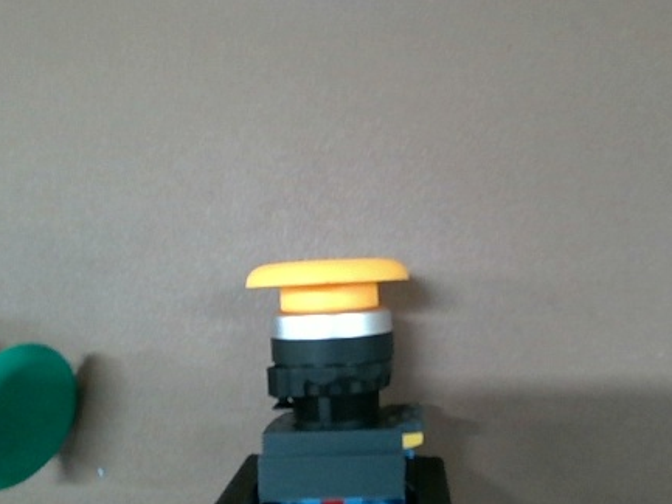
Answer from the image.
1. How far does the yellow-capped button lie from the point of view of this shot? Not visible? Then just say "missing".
The distance from the camera to the yellow-capped button is 135 mm.
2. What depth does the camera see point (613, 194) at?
From the lens, point (613, 194) is about 162 mm away.
